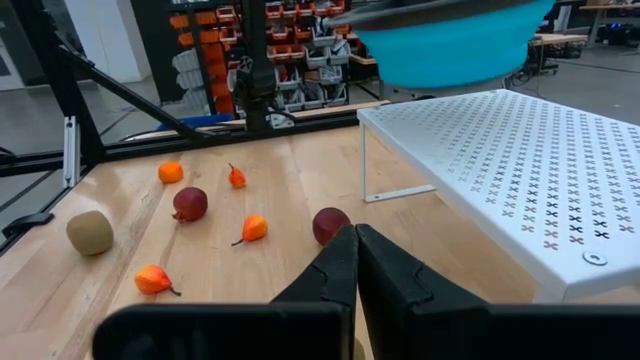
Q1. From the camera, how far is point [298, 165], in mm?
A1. 616

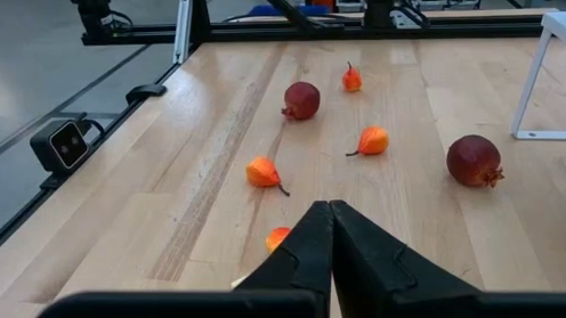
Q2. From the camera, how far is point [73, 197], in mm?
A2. 398

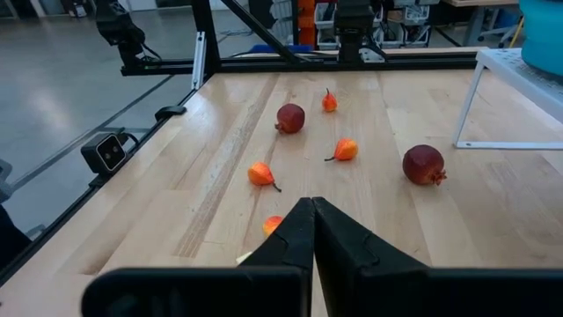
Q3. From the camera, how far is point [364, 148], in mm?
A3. 439

